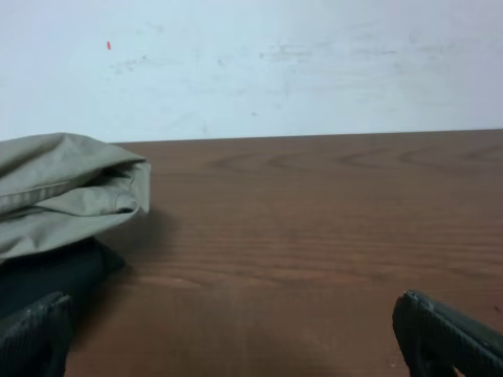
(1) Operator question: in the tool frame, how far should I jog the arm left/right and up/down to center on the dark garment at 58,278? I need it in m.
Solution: left: 0.122, down: 0.086
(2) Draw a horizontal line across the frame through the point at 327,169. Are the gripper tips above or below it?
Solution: below
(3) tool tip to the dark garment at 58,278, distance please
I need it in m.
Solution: 0.187
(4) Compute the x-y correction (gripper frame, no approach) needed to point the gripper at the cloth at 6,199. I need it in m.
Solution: left: 0.150, down: 0.031
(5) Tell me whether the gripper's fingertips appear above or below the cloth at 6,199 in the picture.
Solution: below
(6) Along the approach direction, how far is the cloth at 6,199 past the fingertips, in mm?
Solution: 125
